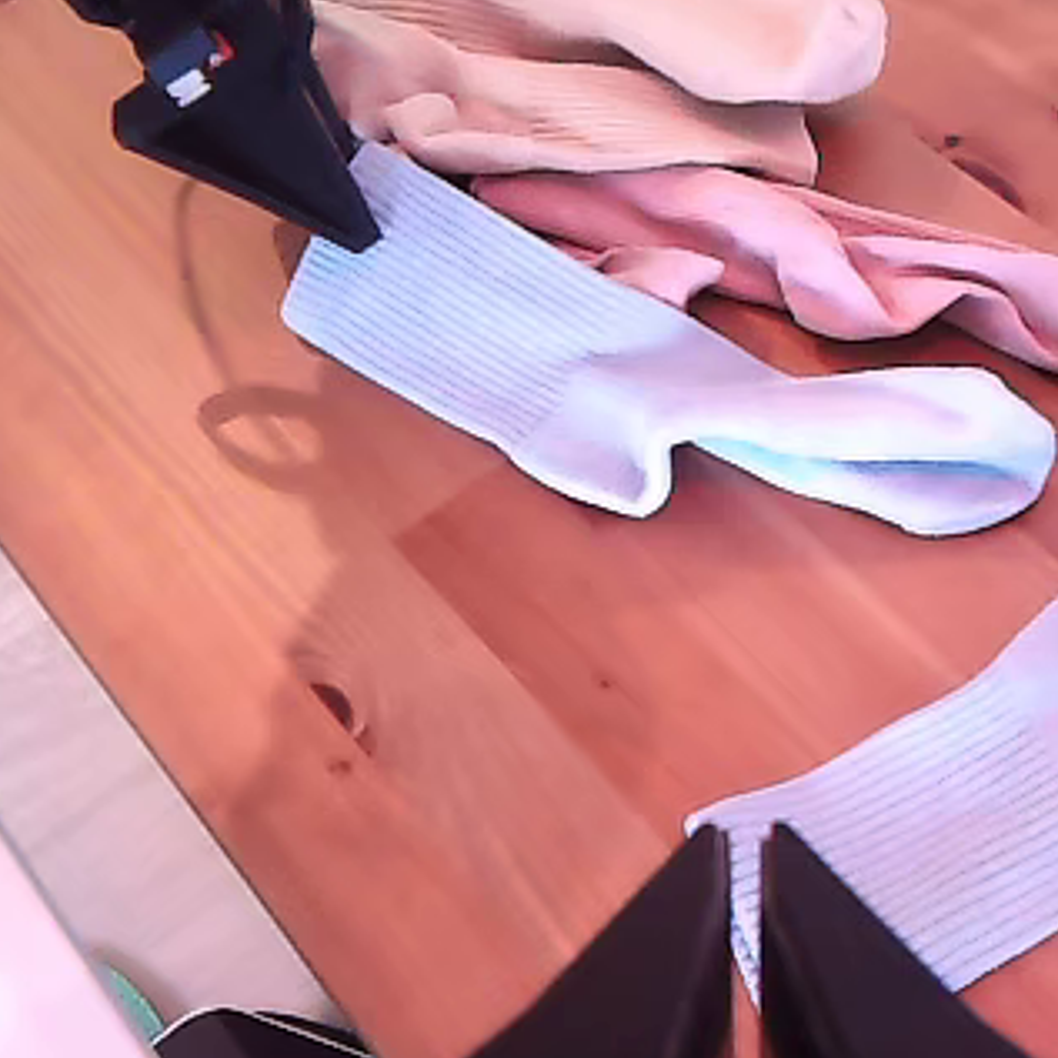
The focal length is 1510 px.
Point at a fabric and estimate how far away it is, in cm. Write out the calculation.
Location: (582, 378)
Edges: (305, 256), (1002, 518)
Span in the image = √((1002 − 305)² + (518 − 256)²) = 745 px
Physical span ≈ 22.9 cm
Depth = focal length × physical span ÷ span in the image = 1510 × 22.9 ÷ 745 = 46.4 cm
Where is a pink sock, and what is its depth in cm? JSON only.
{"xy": [856, 272], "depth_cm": 46.3}
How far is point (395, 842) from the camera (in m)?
0.393
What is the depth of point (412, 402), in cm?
47.0
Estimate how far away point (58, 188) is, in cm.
52.8
